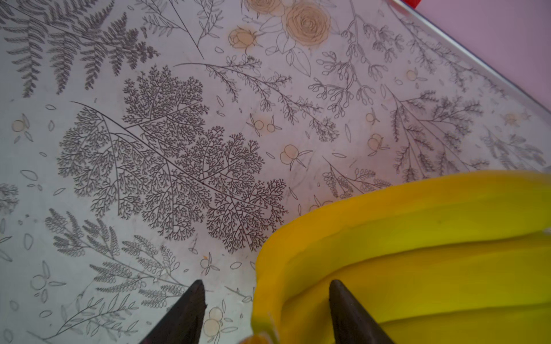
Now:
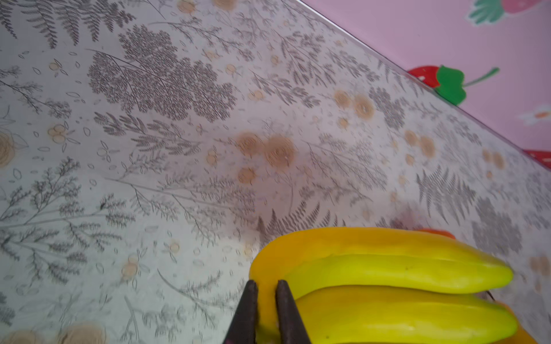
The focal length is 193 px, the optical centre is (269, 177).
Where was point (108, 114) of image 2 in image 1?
[69, 214]
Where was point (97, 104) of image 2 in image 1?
[59, 194]
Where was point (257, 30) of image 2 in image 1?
[353, 85]
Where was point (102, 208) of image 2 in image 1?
out of view
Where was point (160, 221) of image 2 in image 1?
out of view
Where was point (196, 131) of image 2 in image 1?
[200, 267]
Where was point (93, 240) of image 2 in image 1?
out of view
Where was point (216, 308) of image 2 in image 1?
out of view
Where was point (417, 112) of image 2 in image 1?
out of view
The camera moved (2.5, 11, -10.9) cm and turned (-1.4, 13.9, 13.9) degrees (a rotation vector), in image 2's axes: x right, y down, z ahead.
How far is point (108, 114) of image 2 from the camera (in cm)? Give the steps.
In image 1: (69, 214)
Lens distortion: small
Corrected for the turn = (69, 214) rotated by (1.4, -13.9, -13.9) degrees = (-38, 292)
Parallax in y = 292 − 114 = 178 px
Pixels from centre = 292 − 177 = 115 px
Depth = (focal length × move down − pixels from centre × move ahead) / parallax = (193 × 11 − 115 × (-10.9)) / 178 = (2123 − (-1253.5)) / 178 = 3376.5 / 178 = 19.0 cm
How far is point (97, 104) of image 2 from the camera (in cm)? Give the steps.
In image 1: (59, 194)
Lens distortion: small
Corrected for the turn = (59, 194) rotated by (1.4, -13.9, -13.9) degrees = (-65, 272)
Parallax in y = 272 − 104 = 168 px
Pixels from centre = 272 − 177 = 95 px
Depth = (focal length × move down − pixels from centre × move ahead) / parallax = (193 × 11 − 95 × (-10.9)) / 168 = (2123 − (-1035.5)) / 168 = 3158.5 / 168 = 18.8 cm
